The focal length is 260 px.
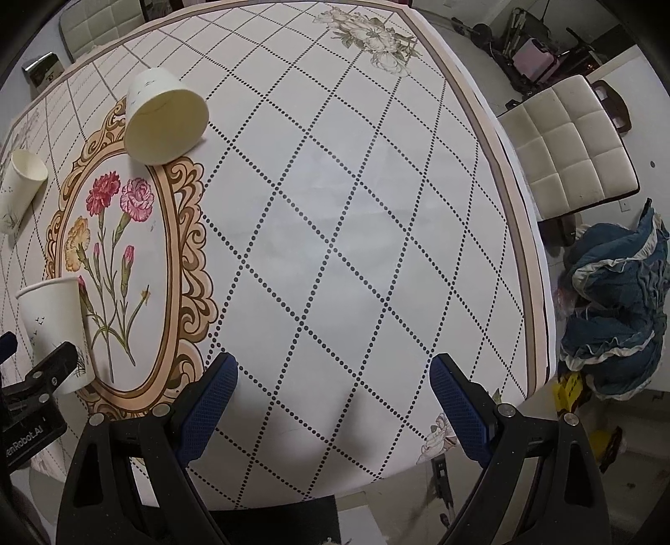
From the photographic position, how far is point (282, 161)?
19.6 centimetres

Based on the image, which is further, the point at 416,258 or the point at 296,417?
the point at 416,258

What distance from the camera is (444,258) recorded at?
218mm

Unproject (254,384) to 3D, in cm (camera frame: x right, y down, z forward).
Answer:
(-6.0, 7.6, 18.1)

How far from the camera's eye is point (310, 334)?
0.192m

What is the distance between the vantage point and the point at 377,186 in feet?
0.691

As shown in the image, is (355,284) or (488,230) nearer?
(355,284)

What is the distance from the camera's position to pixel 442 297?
0.705ft

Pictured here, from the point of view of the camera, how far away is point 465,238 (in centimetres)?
22.5

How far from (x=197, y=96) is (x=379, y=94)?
0.608 ft

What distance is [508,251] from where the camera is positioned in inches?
9.31

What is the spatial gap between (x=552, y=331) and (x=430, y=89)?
349 mm

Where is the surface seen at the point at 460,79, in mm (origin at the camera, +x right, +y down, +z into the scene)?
(186, -299, 251)

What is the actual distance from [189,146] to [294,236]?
128 millimetres

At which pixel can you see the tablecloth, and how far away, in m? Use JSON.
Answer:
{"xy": [335, 210], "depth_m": 0.202}

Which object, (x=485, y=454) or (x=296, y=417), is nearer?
(x=485, y=454)

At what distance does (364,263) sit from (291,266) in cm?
5.7

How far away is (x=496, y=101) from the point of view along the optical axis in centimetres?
126.2
